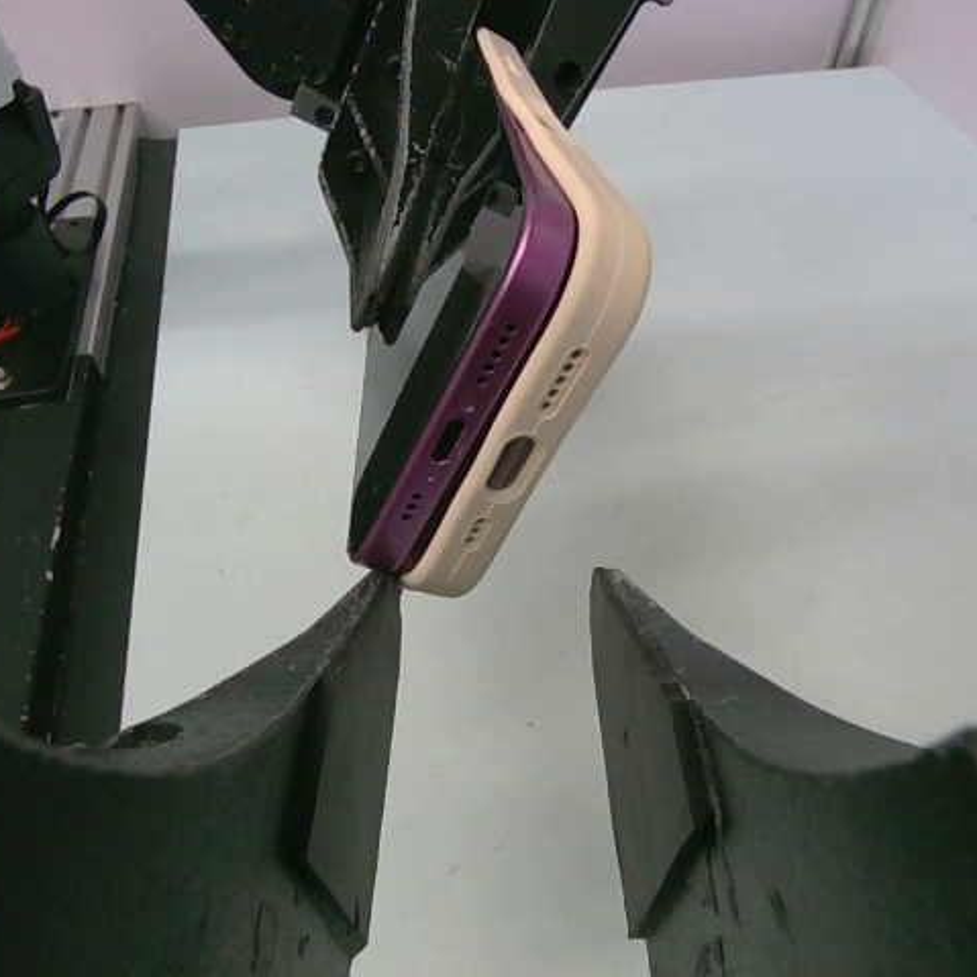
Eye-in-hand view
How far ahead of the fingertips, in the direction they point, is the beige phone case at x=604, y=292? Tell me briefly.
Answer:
0.6 in from the fingertips.
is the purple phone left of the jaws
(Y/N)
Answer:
Y
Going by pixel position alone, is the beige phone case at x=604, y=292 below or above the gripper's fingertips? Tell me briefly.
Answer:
The beige phone case at x=604, y=292 appears above the gripper's fingertips in the photo.
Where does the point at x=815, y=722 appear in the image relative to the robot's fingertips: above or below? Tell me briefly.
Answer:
In the image, the point at x=815, y=722 is below the robot's fingertips.
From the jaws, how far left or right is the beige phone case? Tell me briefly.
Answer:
Maybe 0.6 in to the right.
